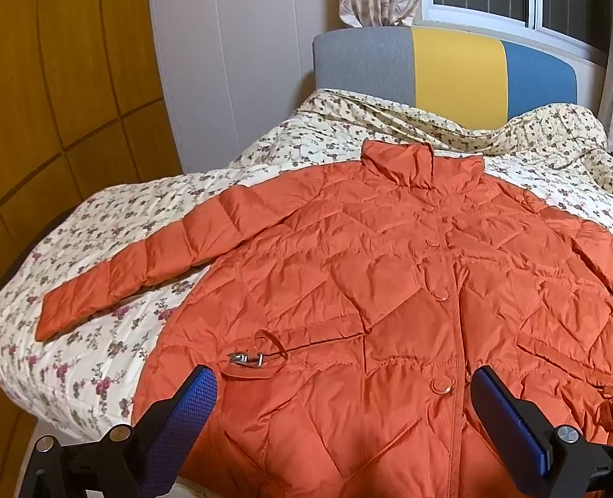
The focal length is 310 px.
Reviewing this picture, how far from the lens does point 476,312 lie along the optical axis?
0.251 m

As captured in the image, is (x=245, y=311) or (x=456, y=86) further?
(x=456, y=86)

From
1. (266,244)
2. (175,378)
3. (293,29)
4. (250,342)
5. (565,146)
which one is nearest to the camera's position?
(175,378)

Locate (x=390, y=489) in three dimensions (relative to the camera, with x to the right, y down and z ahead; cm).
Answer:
(5.2, 16.0, 15.7)

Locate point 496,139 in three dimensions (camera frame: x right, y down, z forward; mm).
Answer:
(680, -430, 946)

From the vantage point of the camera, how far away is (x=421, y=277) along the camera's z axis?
302 mm

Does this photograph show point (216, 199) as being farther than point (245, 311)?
Yes

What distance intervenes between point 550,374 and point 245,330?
283 mm

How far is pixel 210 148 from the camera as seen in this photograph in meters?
1.752

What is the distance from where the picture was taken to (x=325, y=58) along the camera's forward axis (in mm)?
1064

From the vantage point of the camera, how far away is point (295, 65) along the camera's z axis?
4.476 feet

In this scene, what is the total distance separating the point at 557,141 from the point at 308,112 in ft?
3.324

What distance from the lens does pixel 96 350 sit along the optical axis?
0.316 metres

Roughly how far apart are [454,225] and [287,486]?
14.69 inches

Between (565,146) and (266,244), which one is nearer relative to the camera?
(266,244)

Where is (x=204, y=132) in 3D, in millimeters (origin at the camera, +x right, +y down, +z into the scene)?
(-614, -696, 1687)

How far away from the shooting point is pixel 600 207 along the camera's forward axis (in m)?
0.452

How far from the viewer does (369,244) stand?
34.6 centimetres

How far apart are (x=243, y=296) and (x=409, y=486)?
0.776 ft

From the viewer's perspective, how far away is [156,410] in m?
0.077

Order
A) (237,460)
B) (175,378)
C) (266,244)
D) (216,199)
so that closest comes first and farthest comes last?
1. (237,460)
2. (175,378)
3. (266,244)
4. (216,199)

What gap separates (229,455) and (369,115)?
1145mm

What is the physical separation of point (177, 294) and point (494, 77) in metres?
1.273
